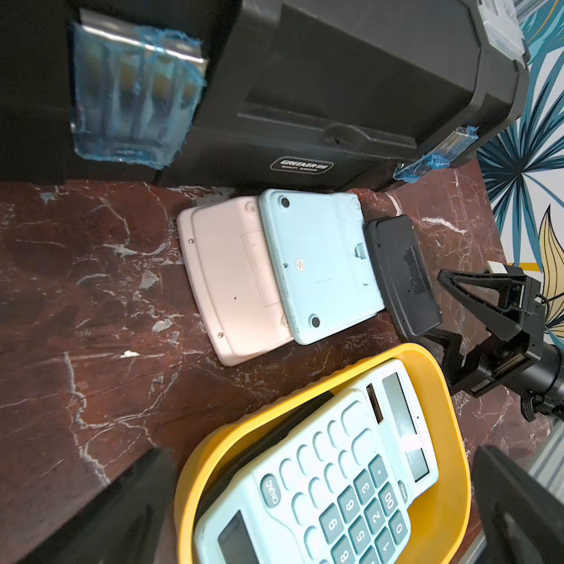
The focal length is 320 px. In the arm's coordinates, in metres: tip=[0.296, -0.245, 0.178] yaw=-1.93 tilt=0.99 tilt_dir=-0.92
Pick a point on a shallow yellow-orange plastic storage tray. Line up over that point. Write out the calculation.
Shallow yellow-orange plastic storage tray: at (439, 510)
Going straight down, the gripper lands at: (173, 421)
Gap right in the image ≈ 0.230 m
Gap up in the image ≈ -0.080 m
Image right, in the arm's axes = (cos(yaw), sin(yaw)) = (cos(-1.93), sin(-1.93)) = (-0.352, -0.936)
Image up, in the arm's axes = (-sin(yaw), cos(yaw)) = (0.936, -0.352)
Move = gap right · image right + gap up · image up = 0.230 · (-0.352, -0.936) + (-0.080) · (0.936, -0.352) = (-0.156, -0.187) m
Target = tip + move = (0.296, -0.245) + (-0.156, -0.187) = (0.140, -0.432) m
Length of the move = √((-0.156)² + (-0.187)²) = 0.244 m
Lined up to begin with (within 0.02 m)? 0.244 ≥ 0.02, so no
